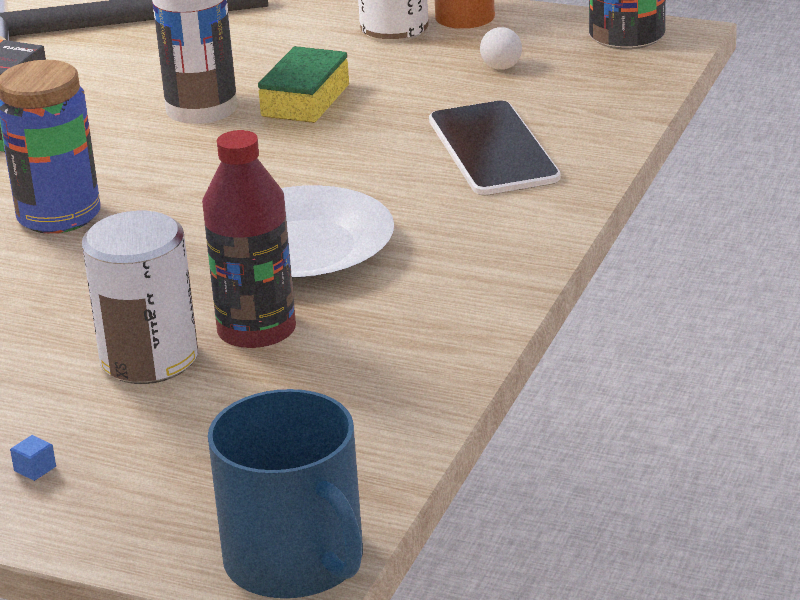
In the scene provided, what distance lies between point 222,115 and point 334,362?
1.437ft

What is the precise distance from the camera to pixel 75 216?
171.0 centimetres

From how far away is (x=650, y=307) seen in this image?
10.267 ft

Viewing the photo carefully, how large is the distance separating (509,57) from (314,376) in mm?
532

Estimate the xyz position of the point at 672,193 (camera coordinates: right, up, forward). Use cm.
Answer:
(45.7, 17.9, 343.6)

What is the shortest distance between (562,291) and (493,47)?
0.40 m

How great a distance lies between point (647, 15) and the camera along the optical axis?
195.7 centimetres

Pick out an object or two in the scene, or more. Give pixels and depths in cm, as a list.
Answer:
- block [33,457]: 140.7 cm
- mug [287,508]: 125.7 cm

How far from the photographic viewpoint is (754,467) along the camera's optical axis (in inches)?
108.87

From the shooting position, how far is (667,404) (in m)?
2.90

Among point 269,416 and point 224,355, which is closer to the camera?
point 269,416

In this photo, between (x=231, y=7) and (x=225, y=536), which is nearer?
(x=225, y=536)

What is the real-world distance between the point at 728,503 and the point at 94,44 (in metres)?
1.11

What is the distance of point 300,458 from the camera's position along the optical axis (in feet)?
4.41

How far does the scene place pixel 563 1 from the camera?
4.15 meters

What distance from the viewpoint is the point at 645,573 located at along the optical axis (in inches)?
101.79

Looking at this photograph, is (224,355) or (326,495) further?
(224,355)

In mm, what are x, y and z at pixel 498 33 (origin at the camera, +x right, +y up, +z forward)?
(93, 251, 1929)
